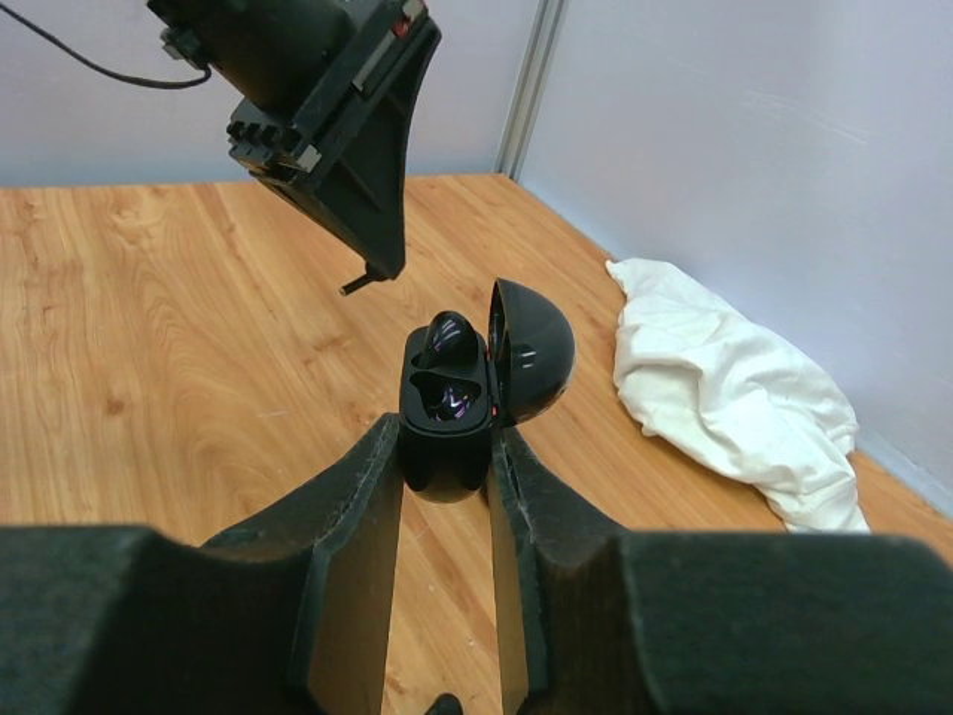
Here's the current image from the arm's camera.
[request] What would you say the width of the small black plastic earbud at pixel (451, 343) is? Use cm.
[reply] 1.2 cm
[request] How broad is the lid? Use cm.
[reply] 1.9 cm
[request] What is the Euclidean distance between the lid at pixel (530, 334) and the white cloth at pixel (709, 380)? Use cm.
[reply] 40.2 cm
